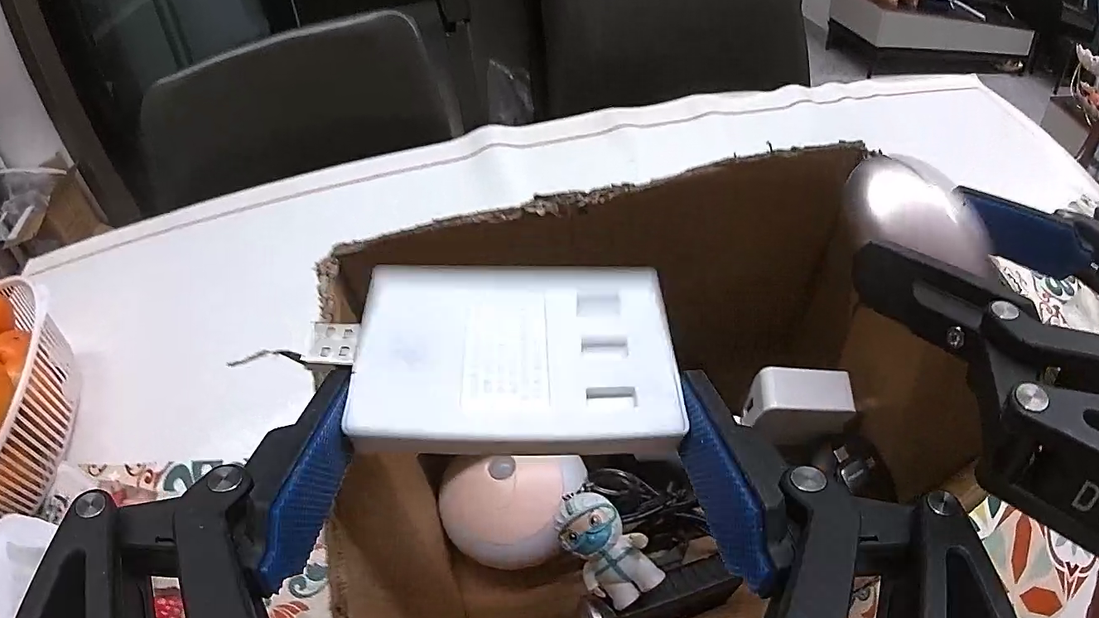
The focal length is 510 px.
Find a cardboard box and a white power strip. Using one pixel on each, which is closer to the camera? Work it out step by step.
Cardboard box: pixel (727, 246), depth ≈ 20.5 cm
White power strip: pixel (513, 354), depth ≈ 10.7 cm
Compare the depths: 10.7 < 20.5
Answer: white power strip
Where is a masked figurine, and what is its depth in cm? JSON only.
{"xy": [609, 543], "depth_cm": 16.8}
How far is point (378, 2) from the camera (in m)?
2.76
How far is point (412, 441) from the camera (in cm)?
9.8
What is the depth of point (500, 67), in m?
1.52
